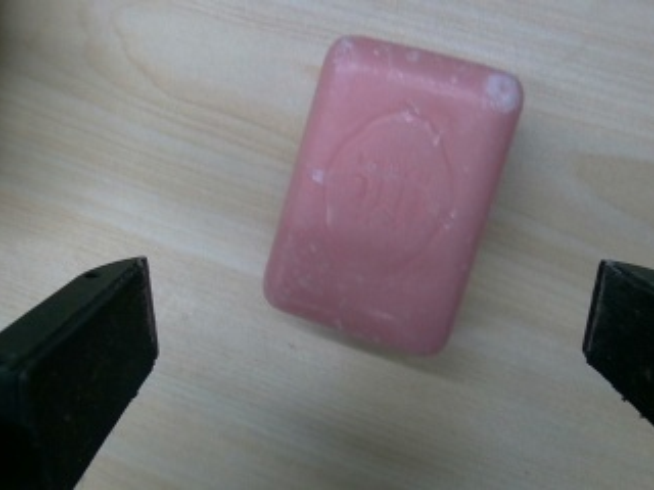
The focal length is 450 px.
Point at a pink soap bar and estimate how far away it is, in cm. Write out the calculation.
Position in the image: (415, 111)
Edge pixels: (348, 331), (432, 54)
Apparent size = √((432 − 348)² + (331 − 54)²) = 289 px
Real size ≈ 7.4 cm
Depth = focal length × real size ÷ apparent size = 450 × 7.4 ÷ 289 = 11.5 cm
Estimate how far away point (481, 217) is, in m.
0.112
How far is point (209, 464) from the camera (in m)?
0.156
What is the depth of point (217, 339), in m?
0.153
